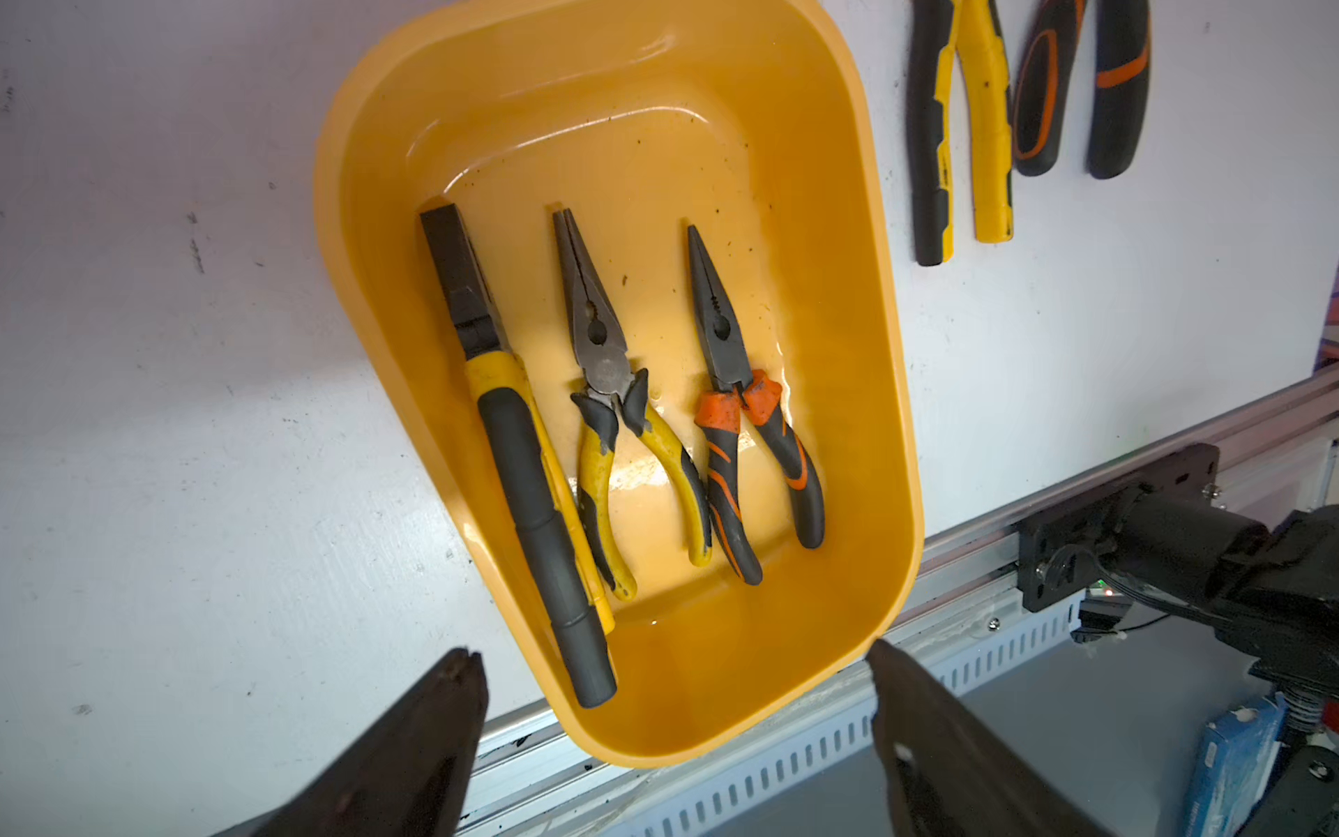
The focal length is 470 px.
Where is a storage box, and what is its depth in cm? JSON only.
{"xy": [652, 145], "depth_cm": 19.1}
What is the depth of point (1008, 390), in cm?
29.0
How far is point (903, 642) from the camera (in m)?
0.310
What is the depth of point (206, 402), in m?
0.166
